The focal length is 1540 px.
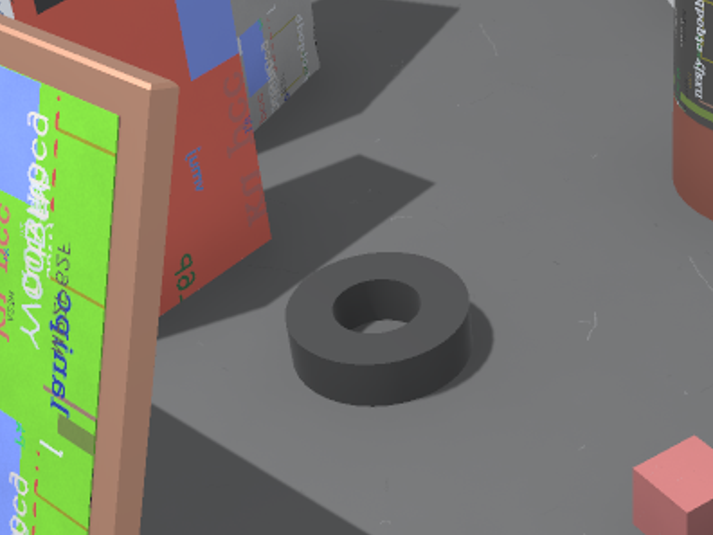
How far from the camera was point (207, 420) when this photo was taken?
1.775ft

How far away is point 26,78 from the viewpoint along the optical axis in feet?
1.13

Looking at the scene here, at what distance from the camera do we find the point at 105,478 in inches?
13.93

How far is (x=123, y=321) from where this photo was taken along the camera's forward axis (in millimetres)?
338

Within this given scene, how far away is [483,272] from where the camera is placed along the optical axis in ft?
1.95

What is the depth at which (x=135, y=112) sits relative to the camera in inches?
12.68

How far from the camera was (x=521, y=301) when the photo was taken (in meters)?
0.58

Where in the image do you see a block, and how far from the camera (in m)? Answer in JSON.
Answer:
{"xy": [690, 501], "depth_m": 0.453}
